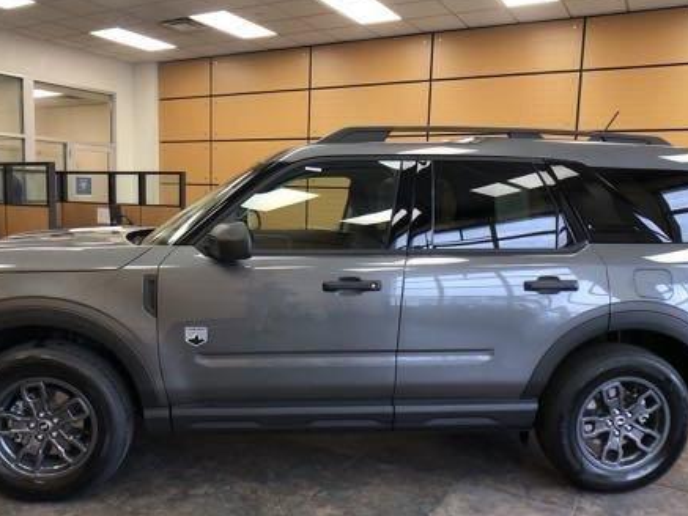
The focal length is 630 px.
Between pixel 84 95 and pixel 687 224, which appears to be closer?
pixel 687 224

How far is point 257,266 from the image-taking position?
2536mm

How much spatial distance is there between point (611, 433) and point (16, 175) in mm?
6449

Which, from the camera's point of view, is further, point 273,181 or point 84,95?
point 84,95

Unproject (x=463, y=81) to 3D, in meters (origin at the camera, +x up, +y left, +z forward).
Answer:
(2.20, -1.48, 8.01)

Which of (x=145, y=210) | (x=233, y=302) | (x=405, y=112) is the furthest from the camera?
(x=405, y=112)

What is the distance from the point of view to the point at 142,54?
9835 millimetres

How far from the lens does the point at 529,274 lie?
2.66 metres

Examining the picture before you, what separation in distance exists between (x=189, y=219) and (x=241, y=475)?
1.22 metres

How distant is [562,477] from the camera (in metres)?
2.98

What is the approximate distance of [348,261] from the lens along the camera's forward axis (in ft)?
8.51

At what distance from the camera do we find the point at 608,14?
7221 mm

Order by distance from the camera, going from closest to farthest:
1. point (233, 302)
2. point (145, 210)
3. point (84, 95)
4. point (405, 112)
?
point (233, 302) < point (145, 210) < point (405, 112) < point (84, 95)

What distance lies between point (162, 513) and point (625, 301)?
2.15 meters

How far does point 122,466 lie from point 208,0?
18.9ft

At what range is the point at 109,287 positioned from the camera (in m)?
2.49

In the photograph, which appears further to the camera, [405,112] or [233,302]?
[405,112]

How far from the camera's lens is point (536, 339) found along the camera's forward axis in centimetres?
268

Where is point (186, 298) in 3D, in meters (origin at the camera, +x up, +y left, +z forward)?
(-0.16, 0.64, 2.50)

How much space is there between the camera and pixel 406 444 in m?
3.32

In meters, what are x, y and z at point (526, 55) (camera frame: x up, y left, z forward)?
(2.38, -2.15, 7.66)

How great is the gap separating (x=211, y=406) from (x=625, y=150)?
2148mm

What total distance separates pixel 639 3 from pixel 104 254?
6.47m
